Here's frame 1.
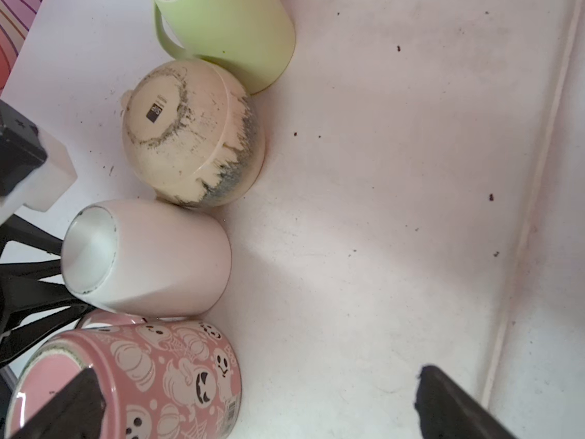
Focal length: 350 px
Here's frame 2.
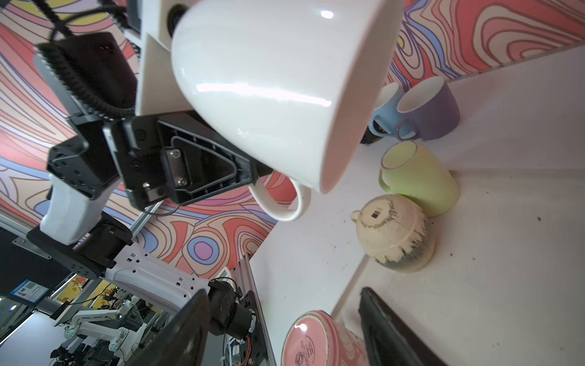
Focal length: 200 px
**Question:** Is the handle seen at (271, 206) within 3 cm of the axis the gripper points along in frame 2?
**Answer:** yes

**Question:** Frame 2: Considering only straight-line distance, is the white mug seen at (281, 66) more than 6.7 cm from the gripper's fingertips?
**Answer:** yes

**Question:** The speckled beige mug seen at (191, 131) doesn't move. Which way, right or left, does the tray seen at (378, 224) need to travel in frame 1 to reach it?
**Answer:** left

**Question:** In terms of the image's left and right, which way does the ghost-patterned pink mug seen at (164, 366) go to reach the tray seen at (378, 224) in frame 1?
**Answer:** right

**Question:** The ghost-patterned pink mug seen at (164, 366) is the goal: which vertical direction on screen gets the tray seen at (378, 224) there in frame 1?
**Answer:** down

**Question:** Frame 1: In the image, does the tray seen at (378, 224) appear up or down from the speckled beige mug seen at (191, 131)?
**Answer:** down

